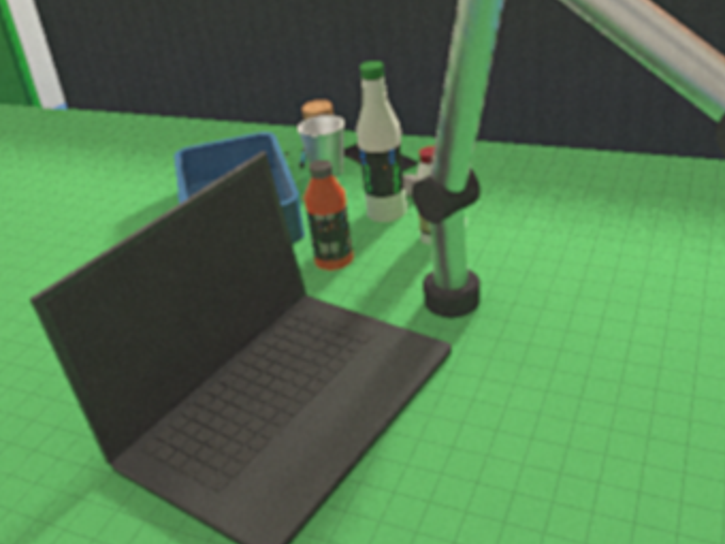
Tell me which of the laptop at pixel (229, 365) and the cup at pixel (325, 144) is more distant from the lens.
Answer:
The cup.
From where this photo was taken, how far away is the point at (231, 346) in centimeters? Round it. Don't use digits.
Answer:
Ninety-two centimetres.
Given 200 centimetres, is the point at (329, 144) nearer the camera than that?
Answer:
Yes.
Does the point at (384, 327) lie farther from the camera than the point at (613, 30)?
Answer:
Yes.
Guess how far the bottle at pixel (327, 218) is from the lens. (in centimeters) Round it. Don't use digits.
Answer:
One hundred three centimetres.
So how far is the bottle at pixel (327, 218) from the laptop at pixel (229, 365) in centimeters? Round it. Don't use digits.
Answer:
Twenty-four centimetres.
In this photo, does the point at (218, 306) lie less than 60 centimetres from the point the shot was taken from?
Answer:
No.
